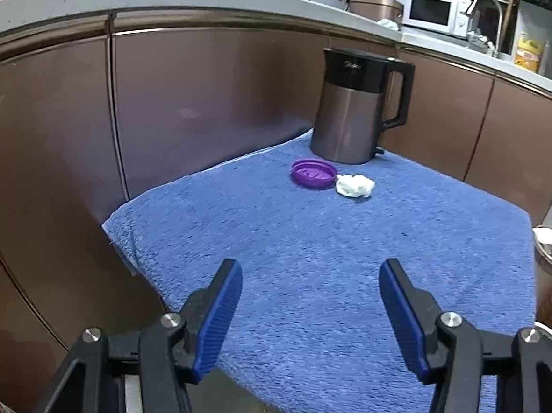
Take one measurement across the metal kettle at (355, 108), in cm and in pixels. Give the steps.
Real span: about 19.9 cm
Edges: (318, 103), (407, 116)
Apparent span = sqrt((407 - 318)^2 + (116 - 103)^2) = 90 px
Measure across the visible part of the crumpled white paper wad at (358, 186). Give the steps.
Real span: about 6.9 cm
Edges: (335, 186), (374, 186)
Apparent span = 374 - 335 = 39 px
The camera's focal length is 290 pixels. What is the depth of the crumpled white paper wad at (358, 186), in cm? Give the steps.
Depth = focal length * real span / apparent span = 290 * 6.9 / 39 = 51.3 cm
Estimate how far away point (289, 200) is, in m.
0.466
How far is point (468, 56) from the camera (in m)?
0.977
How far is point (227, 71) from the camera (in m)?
0.481
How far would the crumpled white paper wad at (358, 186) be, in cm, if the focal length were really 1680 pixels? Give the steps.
Depth = focal length * real span / apparent span = 1680 * 6.9 / 39 = 297.2 cm
